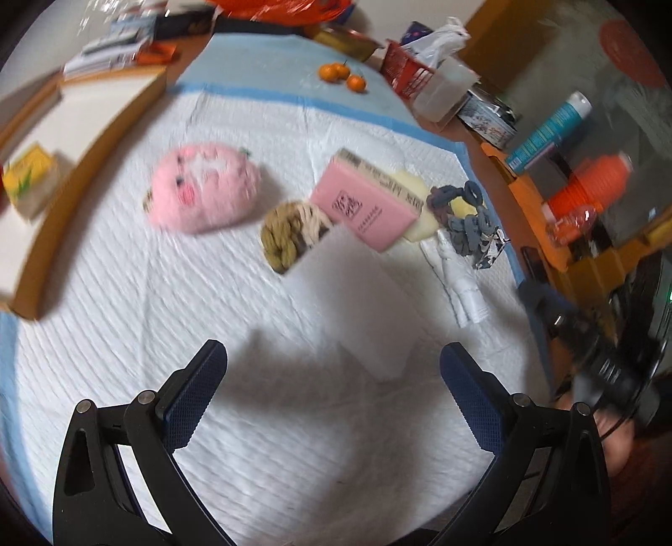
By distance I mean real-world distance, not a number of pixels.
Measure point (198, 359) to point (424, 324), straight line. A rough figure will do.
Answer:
Approximately 17 cm
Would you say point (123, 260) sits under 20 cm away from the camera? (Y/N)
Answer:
Y
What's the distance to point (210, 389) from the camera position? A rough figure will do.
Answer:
Approximately 9 cm
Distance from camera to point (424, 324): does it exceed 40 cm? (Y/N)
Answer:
N
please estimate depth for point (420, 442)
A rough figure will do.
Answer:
Approximately 15 cm
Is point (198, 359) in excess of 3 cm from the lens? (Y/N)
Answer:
Y
